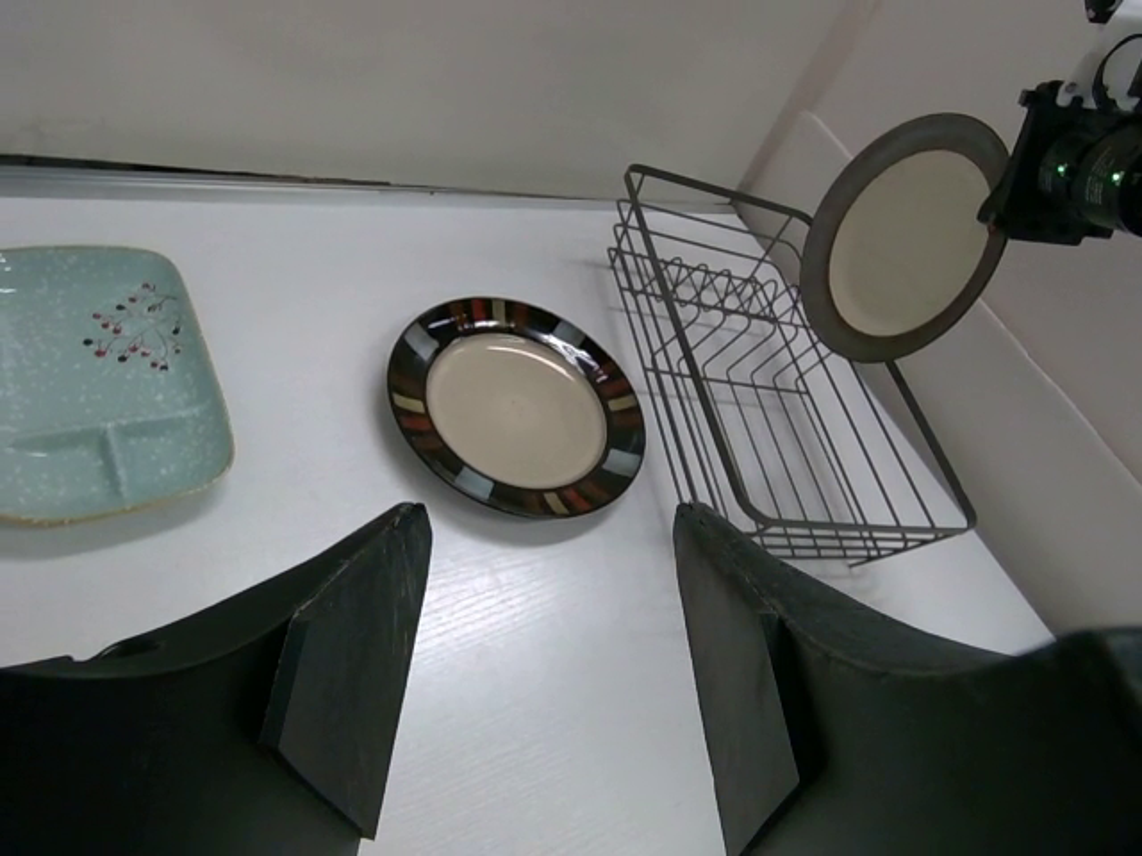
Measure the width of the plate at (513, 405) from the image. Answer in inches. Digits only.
8.5
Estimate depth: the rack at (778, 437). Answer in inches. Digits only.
28.3
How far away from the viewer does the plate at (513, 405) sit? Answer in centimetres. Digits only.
57.9
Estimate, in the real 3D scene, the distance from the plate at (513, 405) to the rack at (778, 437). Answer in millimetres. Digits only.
297
